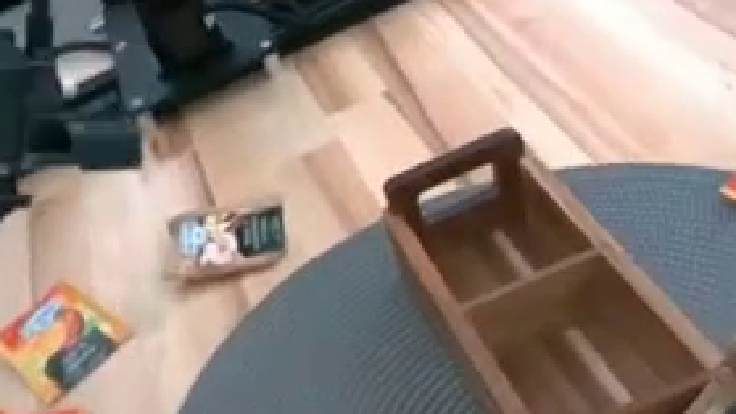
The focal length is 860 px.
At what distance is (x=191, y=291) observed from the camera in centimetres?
51.1

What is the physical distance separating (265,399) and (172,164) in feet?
0.814

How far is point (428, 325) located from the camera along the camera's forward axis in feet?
1.453

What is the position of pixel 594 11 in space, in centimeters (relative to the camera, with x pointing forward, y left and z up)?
(62.2, -14.4, 12.5)

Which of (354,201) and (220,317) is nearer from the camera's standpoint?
(220,317)

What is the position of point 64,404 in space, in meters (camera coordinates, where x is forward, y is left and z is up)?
(0.463, 0.174, -0.113)

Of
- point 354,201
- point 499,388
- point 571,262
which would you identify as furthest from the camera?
point 354,201

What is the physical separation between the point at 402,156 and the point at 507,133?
4.94 inches

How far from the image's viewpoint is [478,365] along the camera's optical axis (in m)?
0.356

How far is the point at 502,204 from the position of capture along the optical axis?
456mm

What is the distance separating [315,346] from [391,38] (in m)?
0.298

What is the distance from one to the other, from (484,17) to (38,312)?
14.78 inches

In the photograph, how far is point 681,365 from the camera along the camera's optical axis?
349mm

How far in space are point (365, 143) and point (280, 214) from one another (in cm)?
7.8

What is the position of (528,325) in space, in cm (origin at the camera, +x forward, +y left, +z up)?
(40.1, -7.0, -5.4)

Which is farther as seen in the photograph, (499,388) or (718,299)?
(718,299)

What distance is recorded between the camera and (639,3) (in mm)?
613

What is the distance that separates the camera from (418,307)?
450 mm

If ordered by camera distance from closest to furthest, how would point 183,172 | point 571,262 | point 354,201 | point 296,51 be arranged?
point 571,262 < point 354,201 < point 183,172 < point 296,51

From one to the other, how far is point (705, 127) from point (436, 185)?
6.40 inches

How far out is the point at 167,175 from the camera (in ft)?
2.003

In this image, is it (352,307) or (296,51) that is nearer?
(352,307)

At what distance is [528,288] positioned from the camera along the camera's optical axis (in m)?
0.390
